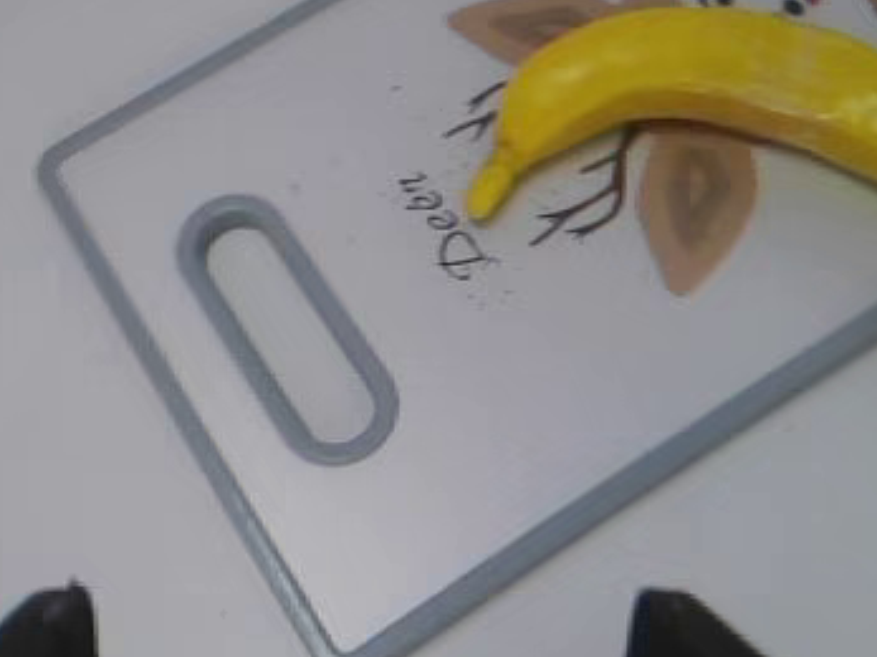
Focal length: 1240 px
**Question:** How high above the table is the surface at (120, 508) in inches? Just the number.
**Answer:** 0.0

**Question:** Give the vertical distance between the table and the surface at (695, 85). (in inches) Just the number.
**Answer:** 1.3

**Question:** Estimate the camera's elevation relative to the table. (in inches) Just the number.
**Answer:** 15.1

